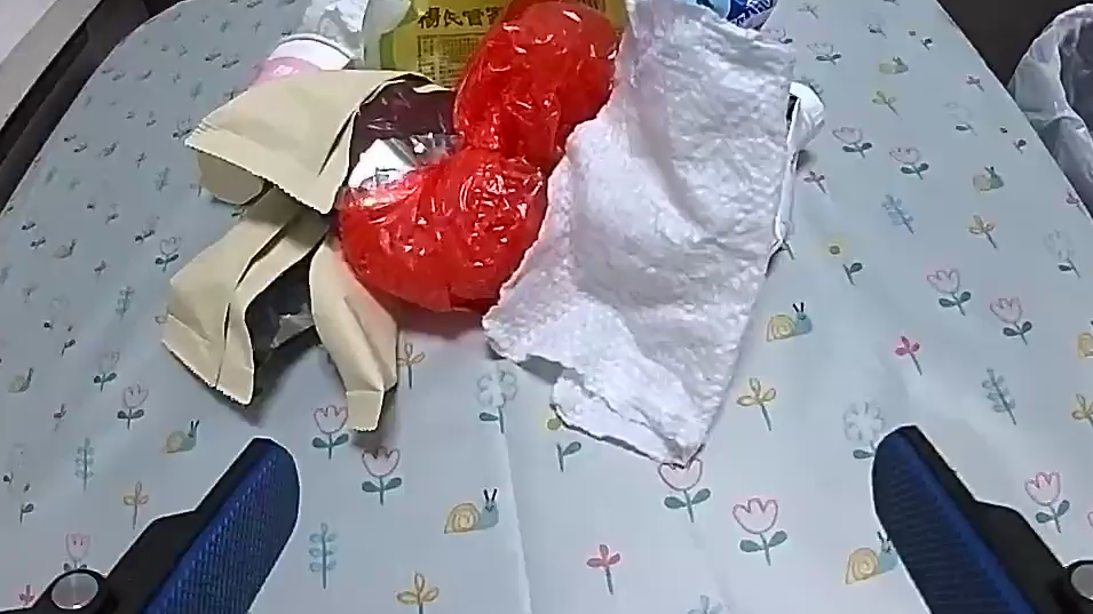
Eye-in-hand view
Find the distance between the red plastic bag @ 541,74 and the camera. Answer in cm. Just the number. 26.1
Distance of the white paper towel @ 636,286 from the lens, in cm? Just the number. 25.5
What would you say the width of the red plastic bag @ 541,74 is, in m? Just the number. 0.058
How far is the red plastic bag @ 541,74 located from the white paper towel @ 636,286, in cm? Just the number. 8.7
